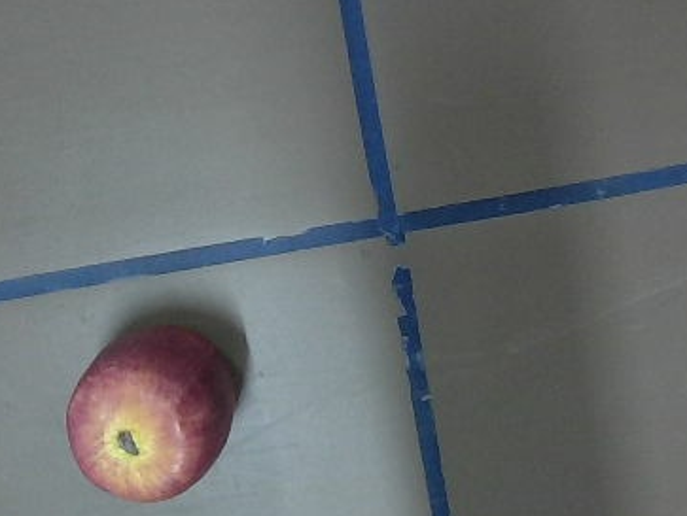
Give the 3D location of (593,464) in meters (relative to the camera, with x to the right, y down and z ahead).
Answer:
(0.132, 0.109, 0.456)

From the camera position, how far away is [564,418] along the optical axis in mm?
452

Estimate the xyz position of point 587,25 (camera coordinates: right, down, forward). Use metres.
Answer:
(0.114, -0.109, 0.415)

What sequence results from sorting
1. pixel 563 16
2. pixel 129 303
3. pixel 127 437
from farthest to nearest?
pixel 129 303
pixel 563 16
pixel 127 437

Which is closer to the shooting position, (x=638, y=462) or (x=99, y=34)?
(x=99, y=34)

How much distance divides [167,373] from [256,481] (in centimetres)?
10.2

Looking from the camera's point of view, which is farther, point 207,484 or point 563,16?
point 207,484

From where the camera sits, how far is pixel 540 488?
45.9 cm

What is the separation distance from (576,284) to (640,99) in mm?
94

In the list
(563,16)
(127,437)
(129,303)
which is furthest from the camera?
(129,303)

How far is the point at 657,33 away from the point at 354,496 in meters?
0.276

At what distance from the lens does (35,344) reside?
1.462ft

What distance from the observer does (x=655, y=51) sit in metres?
0.417

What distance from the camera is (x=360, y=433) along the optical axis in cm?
45.4

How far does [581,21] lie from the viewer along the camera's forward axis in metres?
0.415

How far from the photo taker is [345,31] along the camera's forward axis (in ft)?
1.366

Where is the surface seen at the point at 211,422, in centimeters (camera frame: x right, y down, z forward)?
(-6.0, 7.5, 39.5)

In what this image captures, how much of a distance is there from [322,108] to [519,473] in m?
0.215

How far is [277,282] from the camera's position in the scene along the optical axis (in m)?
0.439

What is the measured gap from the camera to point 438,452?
0.456m

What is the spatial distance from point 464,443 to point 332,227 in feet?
0.437

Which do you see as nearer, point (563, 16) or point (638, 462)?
point (563, 16)

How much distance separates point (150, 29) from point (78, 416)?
0.182m
